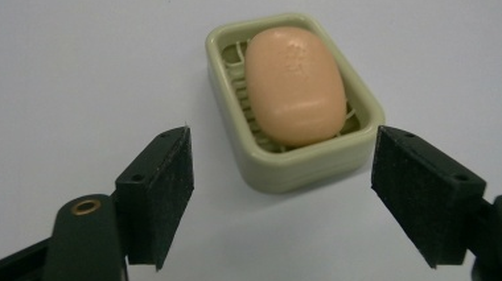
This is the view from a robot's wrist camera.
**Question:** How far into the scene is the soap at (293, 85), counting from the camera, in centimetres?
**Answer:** 15.8 centimetres

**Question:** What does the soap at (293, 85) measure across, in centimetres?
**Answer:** 5.4 centimetres

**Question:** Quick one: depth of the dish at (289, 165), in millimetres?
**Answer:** 147 millimetres

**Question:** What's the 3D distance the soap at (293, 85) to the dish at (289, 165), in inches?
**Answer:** 1.7 inches

